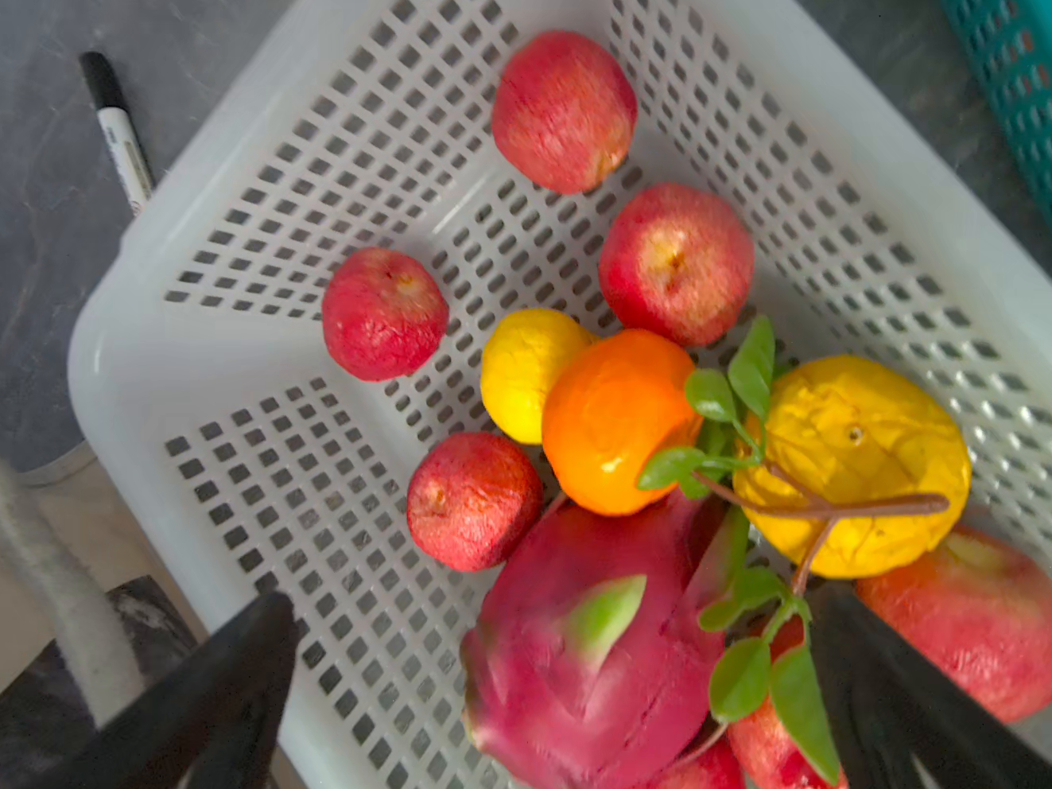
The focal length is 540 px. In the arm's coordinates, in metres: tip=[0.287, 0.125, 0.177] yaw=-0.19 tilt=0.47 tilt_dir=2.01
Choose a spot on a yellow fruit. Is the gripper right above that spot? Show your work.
Yellow fruit: pixel (538, 338)
Where the gripper would land: (621, 461)
Offset right in the picture ≈ -0.038 m
Offset up in the picture ≈ 0.032 m
Picture right, in the arm's axes = (cos(yaw), sin(yaw)) = (cos(-0.19), sin(-0.19)) = (0.982, -0.189)
Picture up, in the arm's axes = (-sin(yaw), cos(yaw)) = (0.189, 0.982)
Move = offset right · picture right + offset up · picture up = -0.038 · (0.982, -0.189) + 0.032 · (0.189, 0.982) = (-0.031, 0.039) m
Target = tip + move = (0.287, 0.125) + (-0.031, 0.039) = (0.256, 0.164) m
Length of the move = √((-0.031)² + 0.039²) = 0.050 m
Lined up (within 0.02 m)? 0.050 ≥ 0.02, so no
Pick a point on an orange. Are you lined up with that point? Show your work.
Orange: pixel (618, 414)
Where the gripper would land: (621, 461)
Offset right in the picture ≈ -0.002 m
Offset up in the picture ≈ 0.014 m
Picture right, in the arm's axes = (cos(yaw), sin(yaw)) = (cos(-0.19), sin(-0.19)) = (0.982, -0.189)
Picture up, in the arm's axes = (-sin(yaw), cos(yaw)) = (0.189, 0.982)
Move = offset right · picture right + offset up · picture up = -0.002 · (0.982, -0.189) + 0.014 · (0.189, 0.982) = (0.001, 0.014) m
Target = tip + move = (0.287, 0.125) + (0.001, 0.014) = (0.288, 0.139) m
Length of the move = √(0.001² + 0.014²) = 0.014 m
Lined up (within 0.02 m)? 0.014 < 0.02, so yes
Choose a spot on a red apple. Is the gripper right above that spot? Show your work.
Red apple: pixel (564, 106)
Where the gripper would land: (621, 461)
Offset right in the picture ≈ -0.026 m
Offset up in the picture ≈ 0.112 m
Picture right, in the arm's axes = (cos(yaw), sin(yaw)) = (cos(-0.19), sin(-0.19)) = (0.982, -0.189)
Picture up, in the arm's axes = (-sin(yaw), cos(yaw)) = (0.189, 0.982)
Move = offset right · picture right + offset up · picture up = -0.026 · (0.982, -0.189) + 0.112 · (0.189, 0.982) = (-0.004, 0.115) m
Target = tip + move = (0.287, 0.125) + (-0.004, 0.115) = (0.283, 0.240) m
Length of the move = √((-0.004)² + 0.115²) = 0.115 m
Lined up (within 0.02 m)? 0.115 ≥ 0.02, so no
